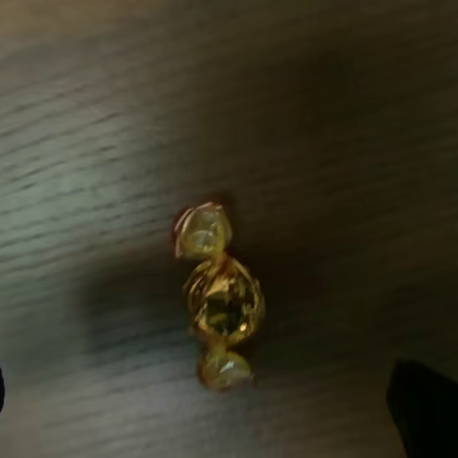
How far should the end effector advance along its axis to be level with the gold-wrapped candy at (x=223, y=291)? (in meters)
0.019 m
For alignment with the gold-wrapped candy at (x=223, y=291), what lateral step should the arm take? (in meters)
right 0.006 m
